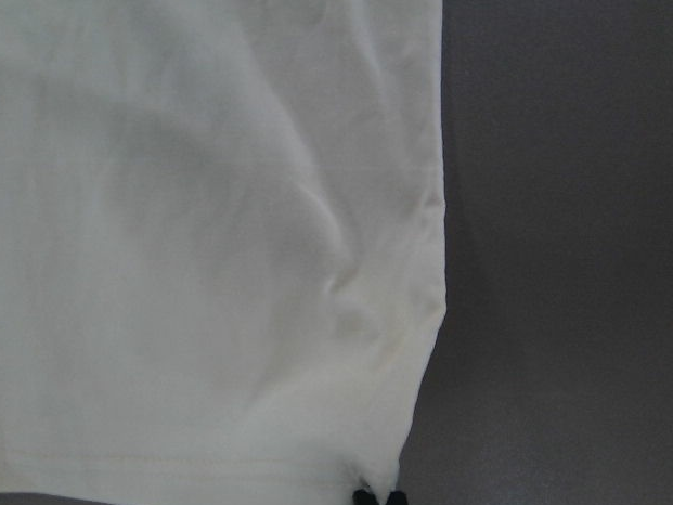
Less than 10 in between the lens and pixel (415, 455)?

Yes.

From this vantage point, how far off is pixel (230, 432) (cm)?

20.6

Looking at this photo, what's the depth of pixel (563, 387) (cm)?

19.6

